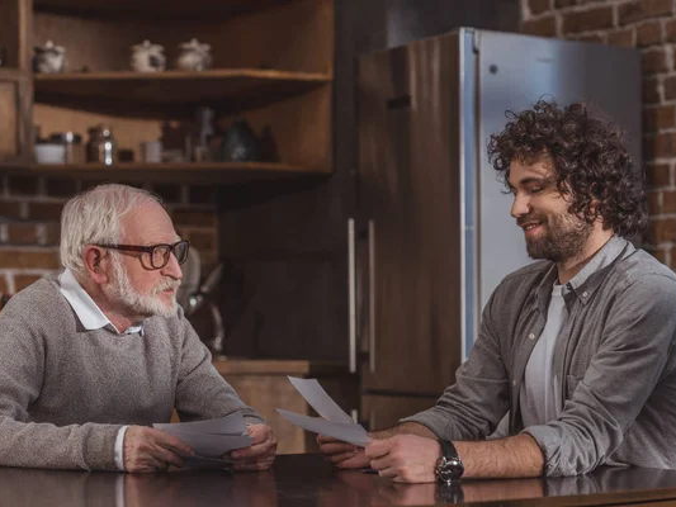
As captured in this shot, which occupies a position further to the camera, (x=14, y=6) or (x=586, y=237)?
(x=14, y=6)

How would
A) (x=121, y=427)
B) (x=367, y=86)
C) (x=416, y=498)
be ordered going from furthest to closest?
(x=367, y=86) > (x=121, y=427) > (x=416, y=498)

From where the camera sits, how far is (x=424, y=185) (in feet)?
13.1

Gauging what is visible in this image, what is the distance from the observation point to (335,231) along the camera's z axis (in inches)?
177

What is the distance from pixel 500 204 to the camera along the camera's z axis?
3.92 metres

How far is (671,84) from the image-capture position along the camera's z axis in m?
4.26

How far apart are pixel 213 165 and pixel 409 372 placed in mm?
1038

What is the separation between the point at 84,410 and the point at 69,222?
391mm

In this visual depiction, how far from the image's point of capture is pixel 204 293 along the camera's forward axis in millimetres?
4840

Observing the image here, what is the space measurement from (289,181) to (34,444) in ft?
8.24

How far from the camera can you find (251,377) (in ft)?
14.0

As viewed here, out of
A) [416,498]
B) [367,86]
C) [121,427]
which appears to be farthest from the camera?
[367,86]

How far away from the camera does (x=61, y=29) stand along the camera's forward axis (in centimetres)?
478

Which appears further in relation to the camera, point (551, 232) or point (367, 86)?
point (367, 86)

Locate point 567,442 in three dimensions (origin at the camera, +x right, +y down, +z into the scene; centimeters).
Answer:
(39, 33, 222)

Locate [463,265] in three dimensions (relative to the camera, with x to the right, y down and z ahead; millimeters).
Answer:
(377, 36, 3875)

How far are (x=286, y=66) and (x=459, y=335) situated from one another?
1.38 m

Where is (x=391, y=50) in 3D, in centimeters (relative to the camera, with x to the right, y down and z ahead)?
(17, -66, 415)

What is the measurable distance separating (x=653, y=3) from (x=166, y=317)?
2.28m

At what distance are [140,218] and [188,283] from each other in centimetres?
214

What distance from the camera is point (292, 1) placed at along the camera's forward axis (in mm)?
4676

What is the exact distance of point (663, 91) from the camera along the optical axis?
14.1 ft
